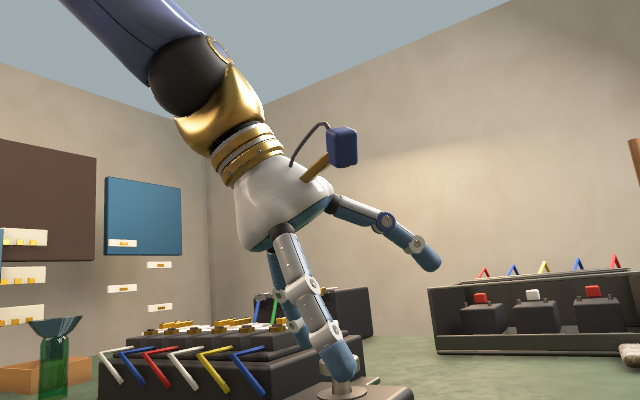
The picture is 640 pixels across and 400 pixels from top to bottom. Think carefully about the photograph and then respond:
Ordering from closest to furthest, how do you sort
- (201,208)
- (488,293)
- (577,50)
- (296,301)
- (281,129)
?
1. (296,301)
2. (488,293)
3. (577,50)
4. (281,129)
5. (201,208)

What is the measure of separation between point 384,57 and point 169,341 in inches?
111.86

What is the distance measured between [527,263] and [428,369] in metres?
1.857

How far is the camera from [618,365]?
742 mm

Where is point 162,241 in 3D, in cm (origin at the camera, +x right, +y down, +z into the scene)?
(-109.1, 28.7, 275.3)

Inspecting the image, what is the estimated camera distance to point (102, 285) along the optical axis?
3049 millimetres

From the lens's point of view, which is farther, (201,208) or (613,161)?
(201,208)

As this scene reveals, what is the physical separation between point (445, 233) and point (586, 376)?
2.046 metres

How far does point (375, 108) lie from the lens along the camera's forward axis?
311.6 centimetres

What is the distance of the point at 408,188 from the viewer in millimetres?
2886

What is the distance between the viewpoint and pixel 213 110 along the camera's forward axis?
321 mm

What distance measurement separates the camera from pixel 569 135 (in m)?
2.366

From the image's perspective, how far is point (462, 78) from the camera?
276.3 cm

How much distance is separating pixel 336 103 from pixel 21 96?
2321 mm

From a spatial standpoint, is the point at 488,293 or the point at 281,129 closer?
the point at 488,293

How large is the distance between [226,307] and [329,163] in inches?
146.31

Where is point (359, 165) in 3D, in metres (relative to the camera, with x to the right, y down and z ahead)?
(0.311, -0.272, 3.134)

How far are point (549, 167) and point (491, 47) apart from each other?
2.972ft

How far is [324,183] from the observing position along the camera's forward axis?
33.5 centimetres

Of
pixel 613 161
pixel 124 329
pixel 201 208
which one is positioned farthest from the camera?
pixel 201 208

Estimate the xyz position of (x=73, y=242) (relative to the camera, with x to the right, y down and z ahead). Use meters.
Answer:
(-1.431, 0.247, 2.308)

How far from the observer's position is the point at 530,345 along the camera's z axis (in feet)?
2.899
